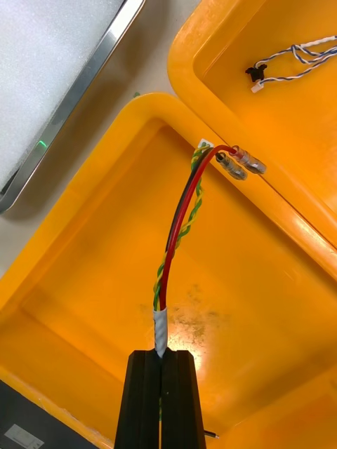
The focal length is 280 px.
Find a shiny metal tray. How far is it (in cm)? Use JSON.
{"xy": [85, 79], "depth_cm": 19.8}
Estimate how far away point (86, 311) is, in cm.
30.7
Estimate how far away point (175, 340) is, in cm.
30.6
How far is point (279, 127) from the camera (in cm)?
22.1
